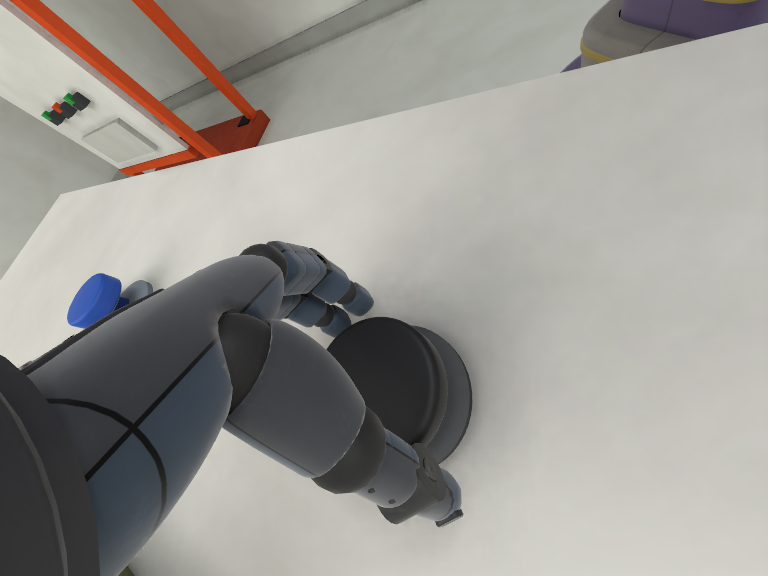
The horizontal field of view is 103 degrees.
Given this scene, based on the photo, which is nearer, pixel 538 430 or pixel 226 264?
pixel 226 264

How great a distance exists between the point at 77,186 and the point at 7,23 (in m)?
2.21

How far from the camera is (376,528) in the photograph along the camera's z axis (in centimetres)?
15.1

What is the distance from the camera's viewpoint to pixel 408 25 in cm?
187.0

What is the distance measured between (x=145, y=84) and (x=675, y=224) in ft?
15.45

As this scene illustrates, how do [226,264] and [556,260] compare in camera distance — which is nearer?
[226,264]

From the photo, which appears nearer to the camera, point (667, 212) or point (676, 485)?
point (676, 485)

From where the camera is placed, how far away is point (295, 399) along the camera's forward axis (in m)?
0.07

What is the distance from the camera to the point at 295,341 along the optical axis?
2.88 inches

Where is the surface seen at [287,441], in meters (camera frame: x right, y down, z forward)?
(-0.022, 0.034, 0.069)

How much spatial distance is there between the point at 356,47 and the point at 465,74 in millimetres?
1039

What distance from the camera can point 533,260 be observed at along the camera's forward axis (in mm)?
167

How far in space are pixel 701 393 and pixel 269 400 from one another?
0.15 m

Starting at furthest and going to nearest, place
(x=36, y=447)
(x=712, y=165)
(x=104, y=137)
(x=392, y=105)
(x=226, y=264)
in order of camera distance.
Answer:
1. (x=104, y=137)
2. (x=392, y=105)
3. (x=712, y=165)
4. (x=226, y=264)
5. (x=36, y=447)

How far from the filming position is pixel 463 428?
0.14 meters

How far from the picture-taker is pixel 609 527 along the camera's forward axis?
0.12m

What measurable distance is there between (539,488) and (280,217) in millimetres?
278

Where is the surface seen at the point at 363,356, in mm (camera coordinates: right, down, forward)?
(-10, 32, 146)

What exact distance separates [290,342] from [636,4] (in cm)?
67.4

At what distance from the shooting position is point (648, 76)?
0.586ft

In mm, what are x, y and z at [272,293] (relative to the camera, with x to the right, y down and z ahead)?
(-33, 2, 91)

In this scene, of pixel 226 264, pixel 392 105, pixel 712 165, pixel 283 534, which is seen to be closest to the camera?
pixel 226 264

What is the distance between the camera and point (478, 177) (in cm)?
20.6
